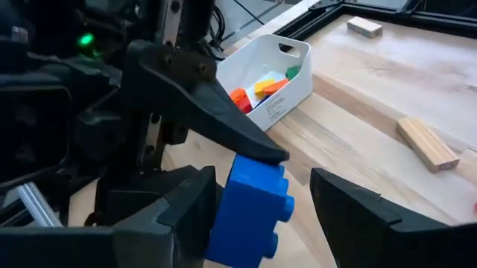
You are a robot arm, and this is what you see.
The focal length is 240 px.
Q1. teleop check: sideways distance from claw to the blue brick? Answer in meters.
A1. left: 0.005 meters

